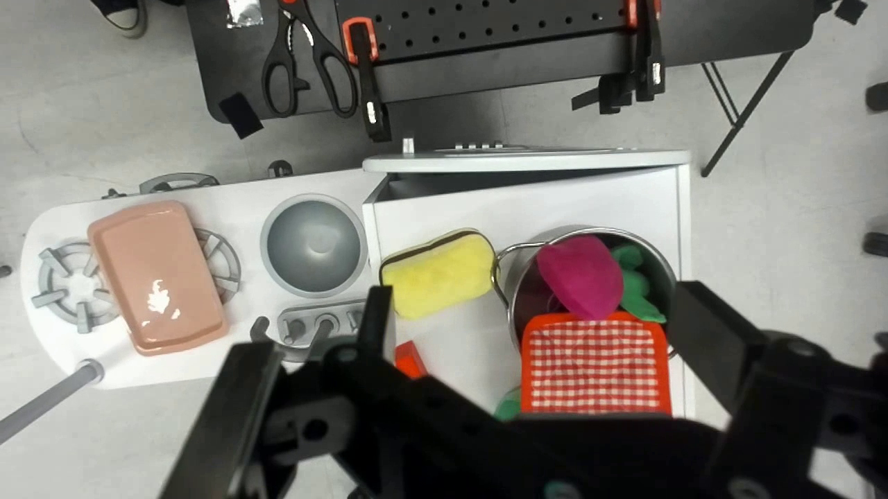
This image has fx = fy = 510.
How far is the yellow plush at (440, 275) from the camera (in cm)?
37.5
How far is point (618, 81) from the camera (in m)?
0.523
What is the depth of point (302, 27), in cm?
48.3
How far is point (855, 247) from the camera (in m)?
1.244
